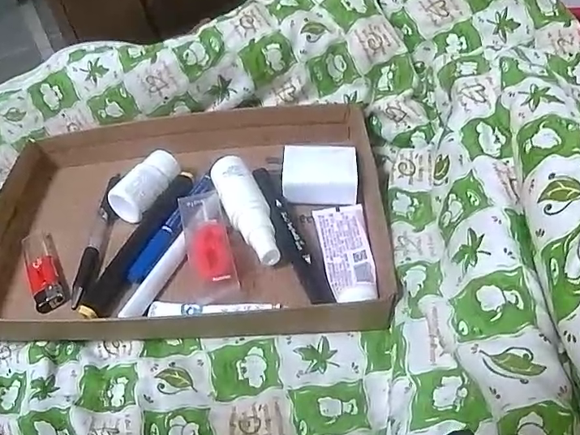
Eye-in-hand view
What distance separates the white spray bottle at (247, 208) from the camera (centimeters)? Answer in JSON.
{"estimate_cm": 34.5}
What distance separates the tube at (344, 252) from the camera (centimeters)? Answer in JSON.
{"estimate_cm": 33.2}
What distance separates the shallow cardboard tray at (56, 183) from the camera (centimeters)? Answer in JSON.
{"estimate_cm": 45.2}
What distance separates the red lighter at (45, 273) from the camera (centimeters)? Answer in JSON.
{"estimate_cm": 36.5}
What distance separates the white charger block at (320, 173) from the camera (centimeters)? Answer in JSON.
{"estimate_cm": 36.0}
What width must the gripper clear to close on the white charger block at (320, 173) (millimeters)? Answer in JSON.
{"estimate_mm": 56}
